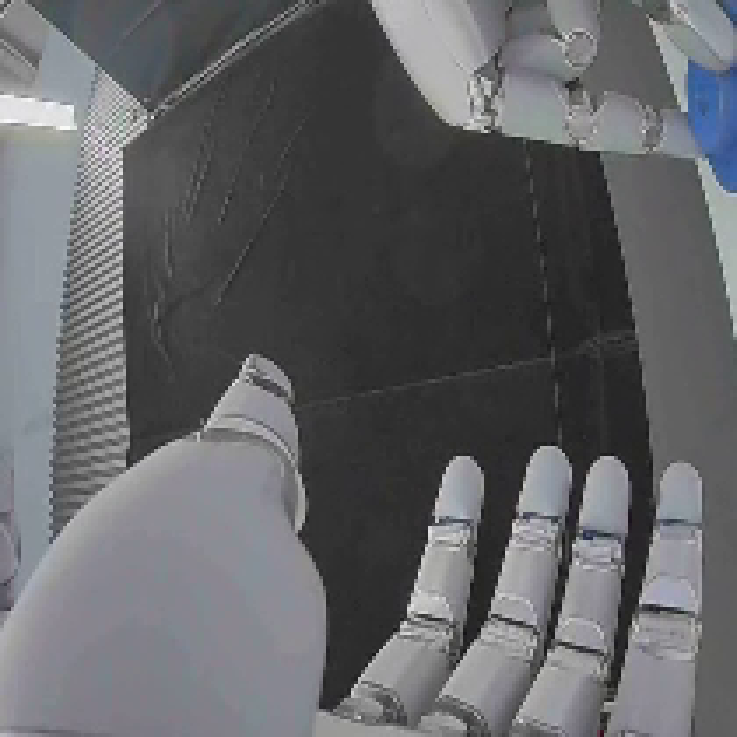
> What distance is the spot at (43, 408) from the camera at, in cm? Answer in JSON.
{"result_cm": 148.7}
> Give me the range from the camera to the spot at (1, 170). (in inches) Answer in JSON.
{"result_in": 73.6}
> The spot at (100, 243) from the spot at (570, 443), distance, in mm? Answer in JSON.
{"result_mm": 1464}
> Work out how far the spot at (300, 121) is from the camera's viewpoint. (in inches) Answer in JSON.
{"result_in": 40.8}
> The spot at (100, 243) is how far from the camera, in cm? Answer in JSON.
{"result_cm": 142.8}
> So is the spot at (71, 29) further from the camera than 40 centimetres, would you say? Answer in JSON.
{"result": true}
